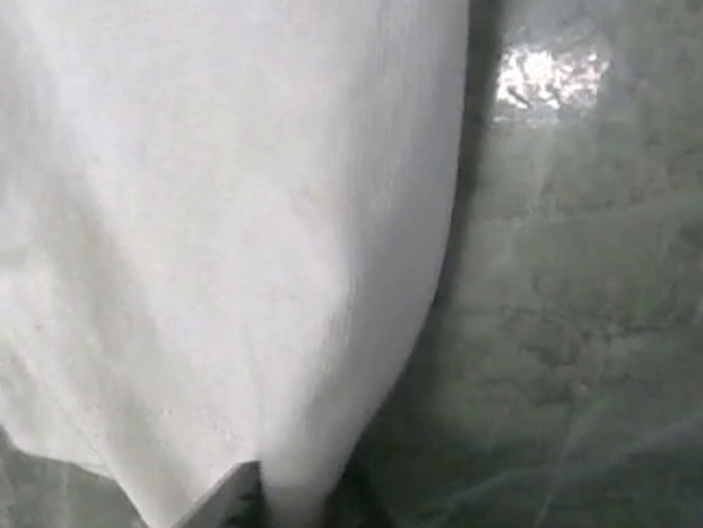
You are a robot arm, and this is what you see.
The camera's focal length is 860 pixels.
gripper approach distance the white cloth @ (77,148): 3 cm.
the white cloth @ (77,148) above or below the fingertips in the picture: Above.
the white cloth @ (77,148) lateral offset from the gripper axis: 3 cm left.
